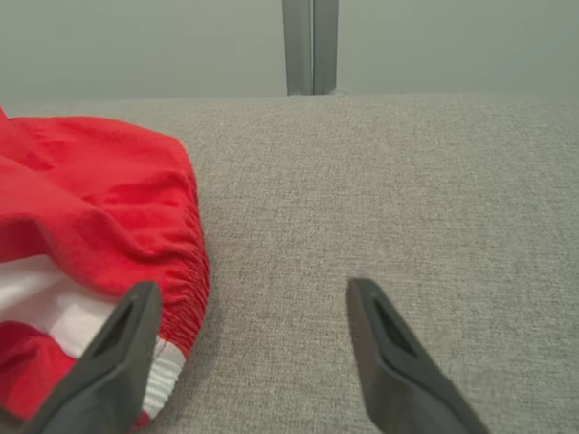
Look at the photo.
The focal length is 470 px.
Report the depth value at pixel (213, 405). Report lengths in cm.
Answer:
About 15.0 centimetres
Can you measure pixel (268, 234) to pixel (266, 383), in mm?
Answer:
About 78 millimetres
